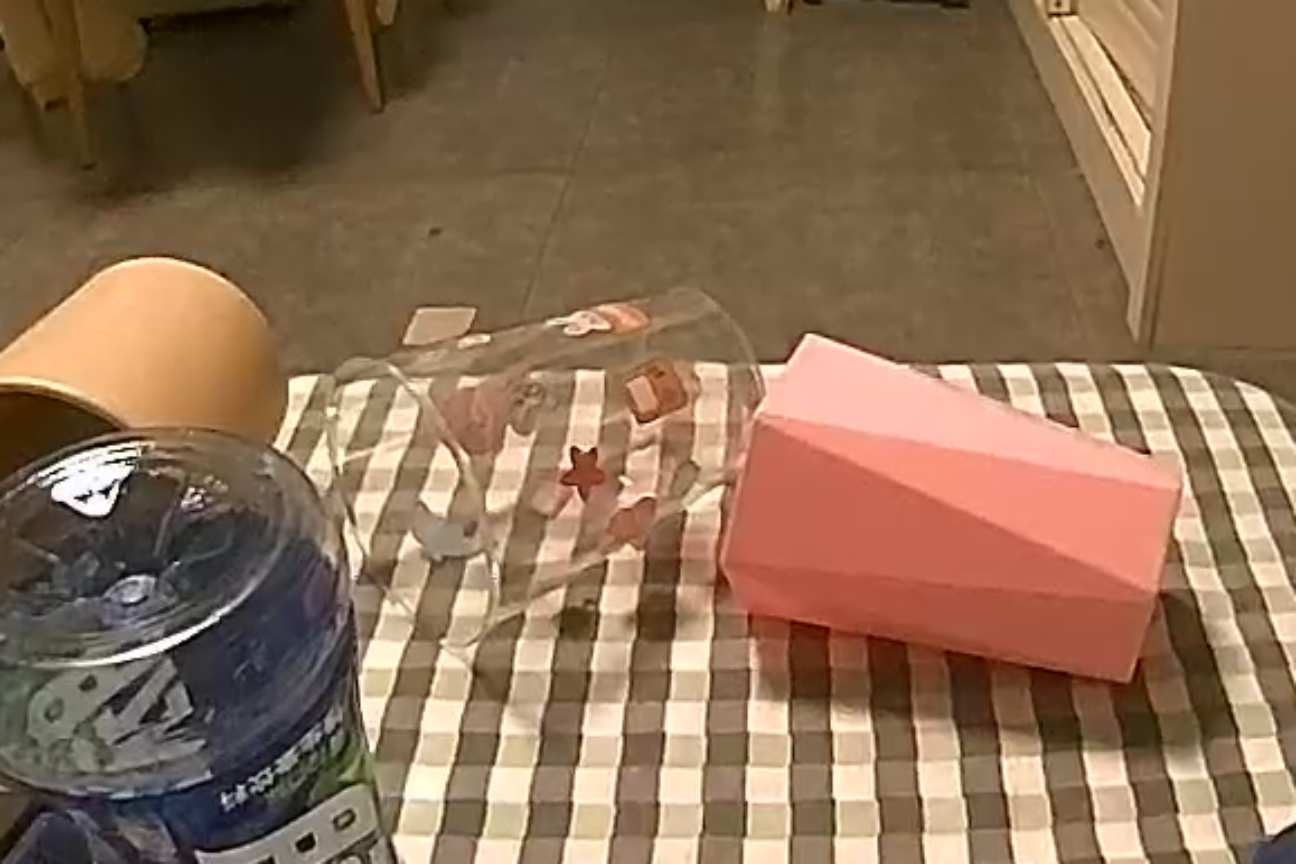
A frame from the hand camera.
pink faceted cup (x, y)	[959, 538]
